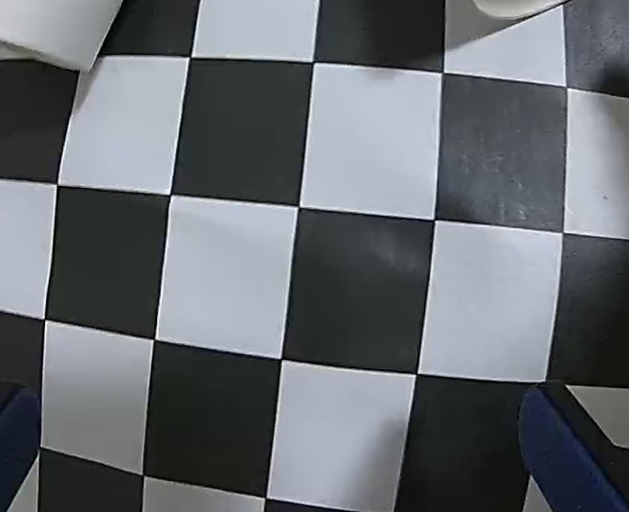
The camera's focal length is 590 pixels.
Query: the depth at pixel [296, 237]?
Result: ~17.0 cm.
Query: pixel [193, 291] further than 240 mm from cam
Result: No.
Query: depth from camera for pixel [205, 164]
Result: ~17.3 cm.
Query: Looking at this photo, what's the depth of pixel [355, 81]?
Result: ~16.9 cm.
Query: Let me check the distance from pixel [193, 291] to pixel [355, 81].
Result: ~7.9 cm.
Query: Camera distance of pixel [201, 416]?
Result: ~17.1 cm.
